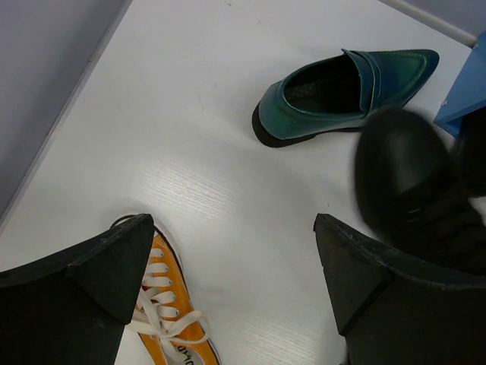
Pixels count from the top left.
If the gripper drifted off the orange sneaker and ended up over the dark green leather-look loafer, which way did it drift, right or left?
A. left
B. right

B

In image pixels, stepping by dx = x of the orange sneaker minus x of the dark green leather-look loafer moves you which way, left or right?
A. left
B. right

A

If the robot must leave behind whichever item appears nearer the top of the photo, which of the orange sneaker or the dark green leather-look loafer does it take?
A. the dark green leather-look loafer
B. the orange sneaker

B

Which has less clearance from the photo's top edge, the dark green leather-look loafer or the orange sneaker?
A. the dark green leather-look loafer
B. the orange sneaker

A

